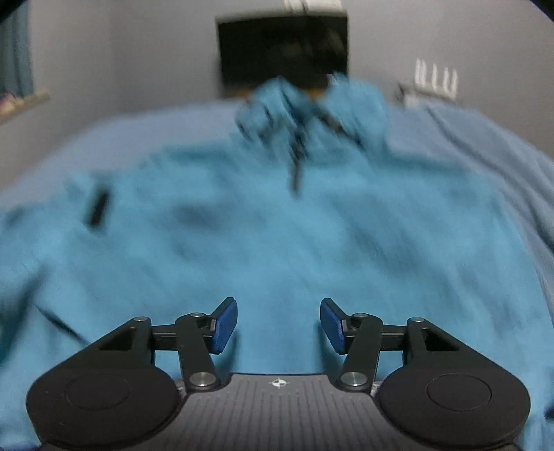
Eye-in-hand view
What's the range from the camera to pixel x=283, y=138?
~390 millimeters

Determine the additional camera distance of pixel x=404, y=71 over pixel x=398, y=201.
~929 millimeters

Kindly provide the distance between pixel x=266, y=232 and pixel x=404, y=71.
~1626 millimeters

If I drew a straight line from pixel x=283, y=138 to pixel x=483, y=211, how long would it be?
~315 millimeters

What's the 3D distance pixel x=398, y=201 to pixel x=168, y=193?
~289 millimeters

